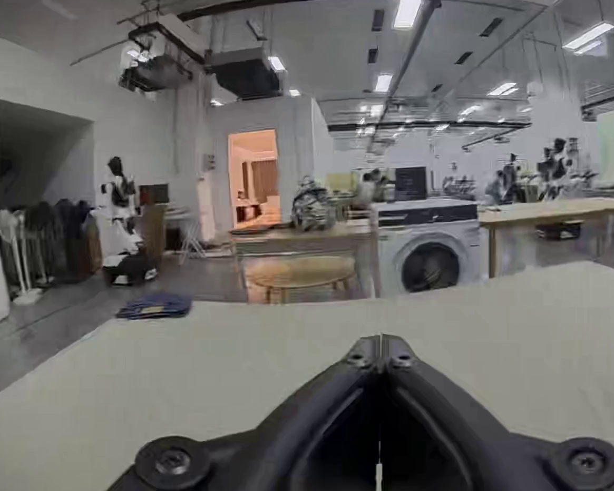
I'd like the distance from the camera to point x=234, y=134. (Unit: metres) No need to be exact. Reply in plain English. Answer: The depth of point x=234, y=134 is 6.48 m.
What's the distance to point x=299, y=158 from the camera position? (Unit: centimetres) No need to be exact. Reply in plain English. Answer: The distance from the camera to point x=299, y=158 is 640 cm.
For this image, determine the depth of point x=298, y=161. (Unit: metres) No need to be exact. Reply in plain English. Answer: Relative to the camera, point x=298, y=161 sits at a depth of 6.41 m.
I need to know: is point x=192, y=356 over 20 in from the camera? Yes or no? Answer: yes
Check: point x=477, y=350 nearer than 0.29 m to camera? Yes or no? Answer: no
